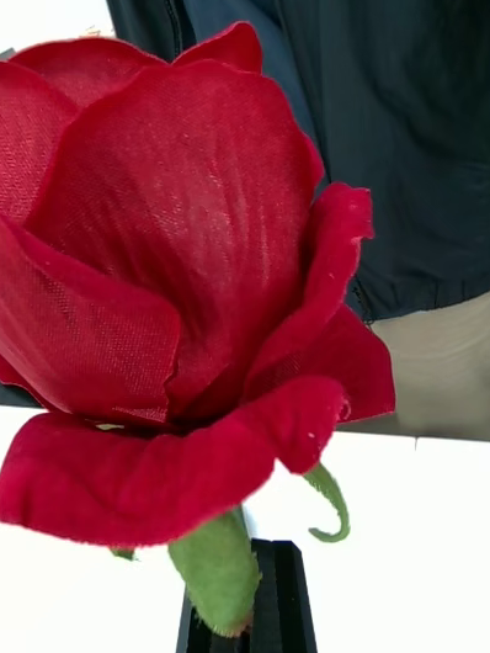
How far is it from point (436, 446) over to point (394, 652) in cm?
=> 18.1 cm
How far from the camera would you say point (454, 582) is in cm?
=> 38.5 cm
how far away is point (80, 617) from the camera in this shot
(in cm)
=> 46.2 cm
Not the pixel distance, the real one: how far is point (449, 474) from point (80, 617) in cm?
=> 37.3 cm
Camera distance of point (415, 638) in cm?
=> 36.8 cm
